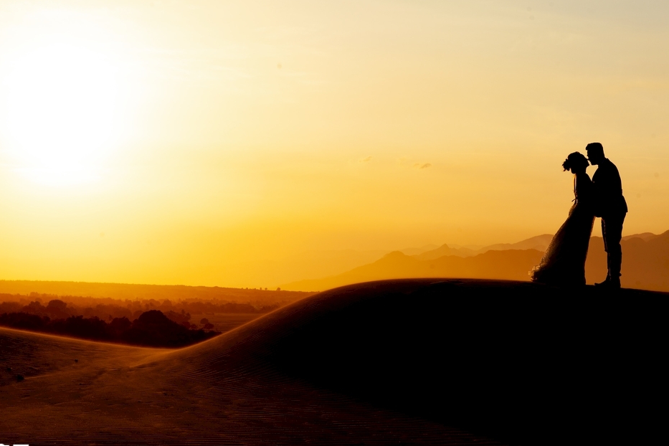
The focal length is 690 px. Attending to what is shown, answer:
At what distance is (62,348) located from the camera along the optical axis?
23726 millimetres

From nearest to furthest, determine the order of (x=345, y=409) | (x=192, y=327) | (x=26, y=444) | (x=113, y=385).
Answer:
1. (x=26, y=444)
2. (x=345, y=409)
3. (x=113, y=385)
4. (x=192, y=327)

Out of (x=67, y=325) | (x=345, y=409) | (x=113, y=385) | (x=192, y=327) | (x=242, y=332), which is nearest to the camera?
(x=345, y=409)

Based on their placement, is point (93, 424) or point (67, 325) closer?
point (93, 424)

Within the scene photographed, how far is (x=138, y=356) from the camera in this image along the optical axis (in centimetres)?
2371

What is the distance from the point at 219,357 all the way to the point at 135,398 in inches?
161

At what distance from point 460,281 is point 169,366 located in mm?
8891

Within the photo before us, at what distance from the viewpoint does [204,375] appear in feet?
61.6

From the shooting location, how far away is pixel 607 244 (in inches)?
665

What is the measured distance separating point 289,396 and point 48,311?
41672mm

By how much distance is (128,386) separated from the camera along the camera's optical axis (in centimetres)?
1781

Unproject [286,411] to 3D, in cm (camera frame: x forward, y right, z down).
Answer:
(1481, -103, 404)

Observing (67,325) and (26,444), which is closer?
(26,444)

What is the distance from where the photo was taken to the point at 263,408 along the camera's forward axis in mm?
15199

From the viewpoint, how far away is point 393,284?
20949 millimetres

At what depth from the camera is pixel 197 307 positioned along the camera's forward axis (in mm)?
74712

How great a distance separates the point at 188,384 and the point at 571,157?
36.8 feet

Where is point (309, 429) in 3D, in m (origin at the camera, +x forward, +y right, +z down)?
(13.38, -0.49, 4.00)

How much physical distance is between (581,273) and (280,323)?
8858mm

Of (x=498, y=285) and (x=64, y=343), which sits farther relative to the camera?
(x=64, y=343)

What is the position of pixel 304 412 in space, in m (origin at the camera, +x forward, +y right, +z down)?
(14.75, -0.64, 4.04)

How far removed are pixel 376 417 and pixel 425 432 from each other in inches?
52.4

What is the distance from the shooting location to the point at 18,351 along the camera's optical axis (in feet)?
72.4
